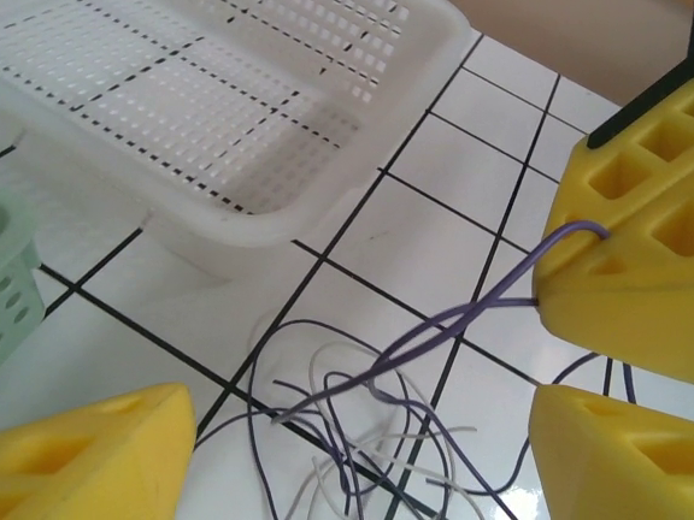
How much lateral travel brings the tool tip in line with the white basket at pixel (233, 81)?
Left: 10.2 centimeters
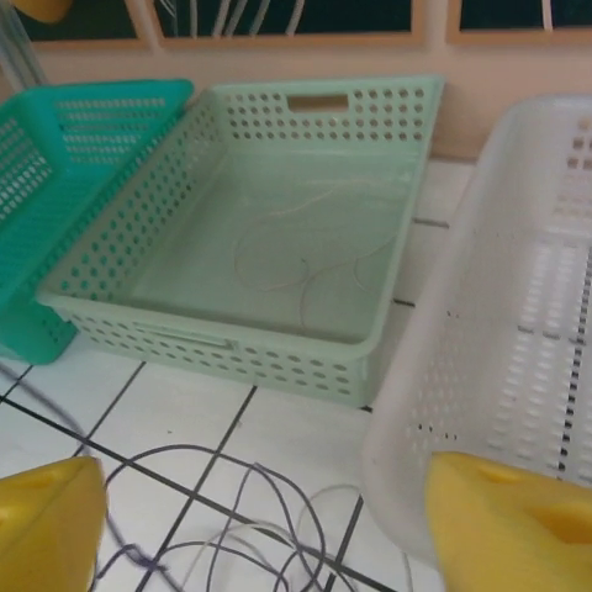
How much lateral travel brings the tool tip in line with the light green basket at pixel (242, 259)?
Left: 1.4 centimeters
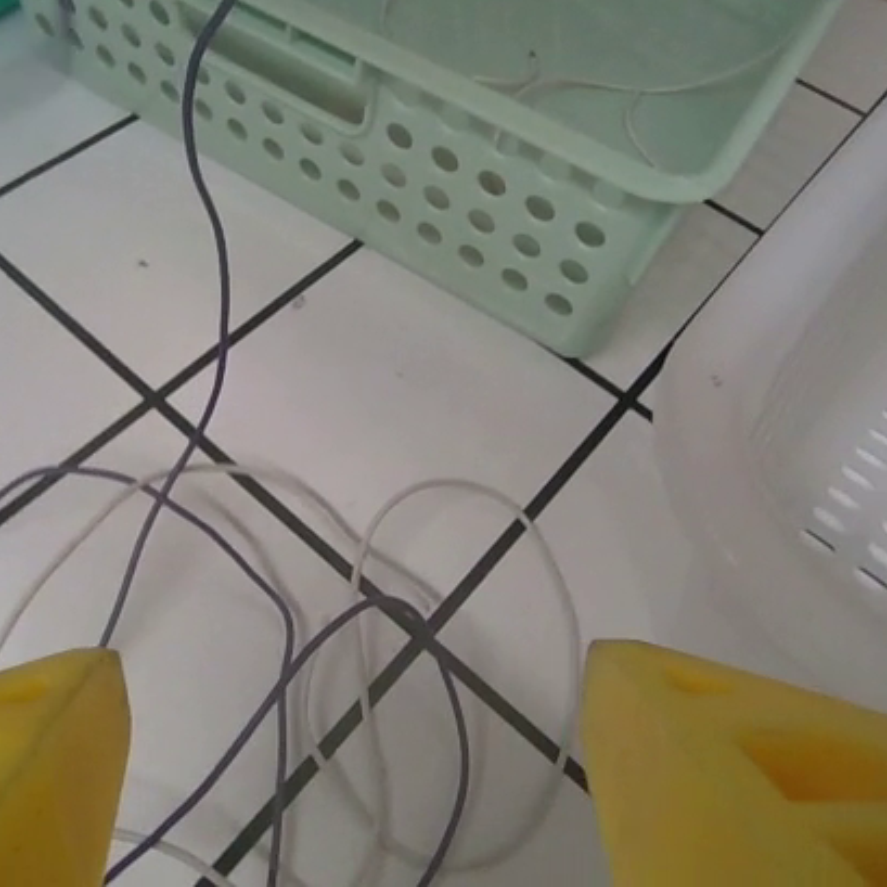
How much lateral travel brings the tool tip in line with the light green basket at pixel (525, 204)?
Right: 4.8 centimeters
